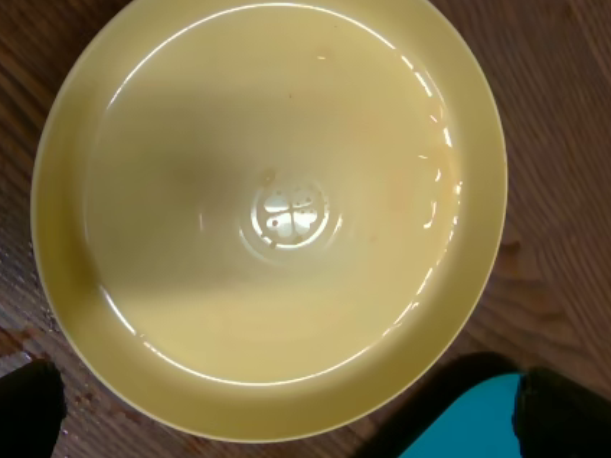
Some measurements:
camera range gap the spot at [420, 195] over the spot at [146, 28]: 2.5 in
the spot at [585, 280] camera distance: 11.3 in
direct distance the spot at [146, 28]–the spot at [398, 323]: 6.6 in
